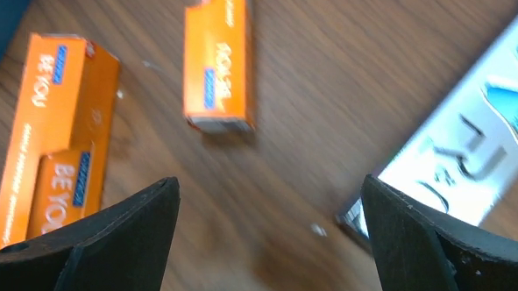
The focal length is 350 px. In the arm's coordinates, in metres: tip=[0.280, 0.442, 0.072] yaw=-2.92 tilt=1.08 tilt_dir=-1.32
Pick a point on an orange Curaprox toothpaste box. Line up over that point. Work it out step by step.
Orange Curaprox toothpaste box: at (52, 181)
Where the gripper would land: (276, 192)
Offset right in the picture ≈ -0.120 m
Offset up in the picture ≈ 0.003 m
Picture right, in the arm's axes = (cos(yaw), sin(yaw)) = (cos(-2.92), sin(-2.92)) = (-0.976, -0.220)
Picture up, in the arm's axes = (-sin(yaw), cos(yaw)) = (0.220, -0.976)
Move = offset right × picture right + offset up × picture up = -0.120 × (-0.976, -0.220) + 0.003 × (0.220, -0.976) = (0.118, 0.023) m
Target = tip + move = (0.280, 0.442) + (0.118, 0.023) = (0.398, 0.465) m
Distance to move = √(0.118² + 0.023²) = 0.120 m
Lined up before moving (within 0.02 m)? 0.120 ≥ 0.02, so no
